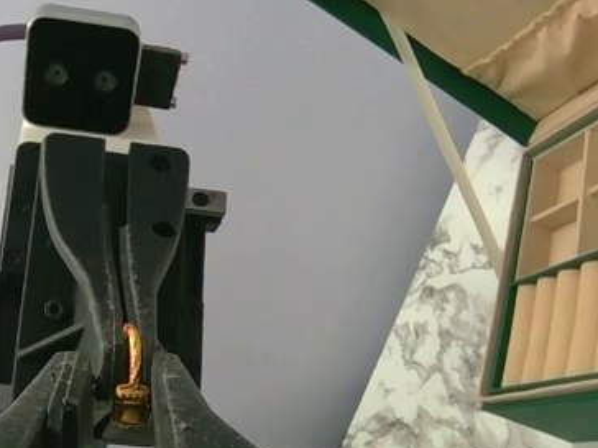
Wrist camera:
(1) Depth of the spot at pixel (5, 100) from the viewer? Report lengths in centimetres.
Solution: I'd estimate 66.5 centimetres.
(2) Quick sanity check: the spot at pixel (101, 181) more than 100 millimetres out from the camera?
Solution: Yes
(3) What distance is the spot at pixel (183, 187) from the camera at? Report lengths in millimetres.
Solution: The camera is 237 millimetres from the spot at pixel (183, 187).
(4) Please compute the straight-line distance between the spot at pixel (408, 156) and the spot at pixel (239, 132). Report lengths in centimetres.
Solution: It comes to 17.3 centimetres.
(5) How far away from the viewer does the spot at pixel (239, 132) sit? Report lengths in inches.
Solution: Estimated at 28.5 inches.
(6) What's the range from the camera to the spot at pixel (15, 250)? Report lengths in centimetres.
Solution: Roughly 22.7 centimetres.
